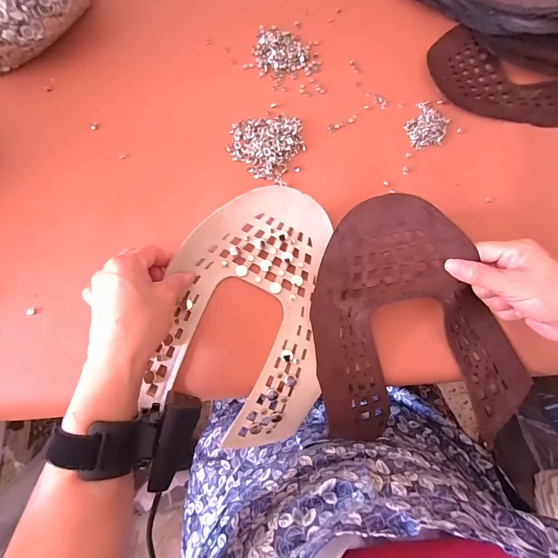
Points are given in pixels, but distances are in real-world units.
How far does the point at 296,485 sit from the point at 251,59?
469 millimetres

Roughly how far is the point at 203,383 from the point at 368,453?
0.169m

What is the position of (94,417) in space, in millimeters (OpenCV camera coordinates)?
(-122, 92, 217)

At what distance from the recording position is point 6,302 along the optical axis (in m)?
0.323

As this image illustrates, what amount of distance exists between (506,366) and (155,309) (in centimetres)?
33.6

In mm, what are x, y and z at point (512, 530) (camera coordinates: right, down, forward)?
(117, 126, 164)

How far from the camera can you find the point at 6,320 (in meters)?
0.318

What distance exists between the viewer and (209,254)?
32.8 centimetres

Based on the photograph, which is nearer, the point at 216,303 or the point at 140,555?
the point at 216,303

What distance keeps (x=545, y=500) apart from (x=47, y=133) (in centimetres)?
120.2

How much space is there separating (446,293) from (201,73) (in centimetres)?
38.1

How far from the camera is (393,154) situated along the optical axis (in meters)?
0.385

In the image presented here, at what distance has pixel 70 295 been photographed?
32.6cm

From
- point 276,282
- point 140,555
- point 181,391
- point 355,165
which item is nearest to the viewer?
point 181,391

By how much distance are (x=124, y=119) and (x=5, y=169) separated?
0.461ft

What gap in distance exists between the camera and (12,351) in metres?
0.314

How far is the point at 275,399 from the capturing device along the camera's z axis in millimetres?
309

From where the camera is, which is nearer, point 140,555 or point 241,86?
point 241,86

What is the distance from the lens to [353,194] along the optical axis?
36.8 cm

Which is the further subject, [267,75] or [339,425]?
[267,75]

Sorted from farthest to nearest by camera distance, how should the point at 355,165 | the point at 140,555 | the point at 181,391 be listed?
the point at 140,555
the point at 355,165
the point at 181,391

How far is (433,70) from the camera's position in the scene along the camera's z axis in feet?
1.364

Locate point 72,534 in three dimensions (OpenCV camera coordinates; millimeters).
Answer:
(-126, 156, 200)
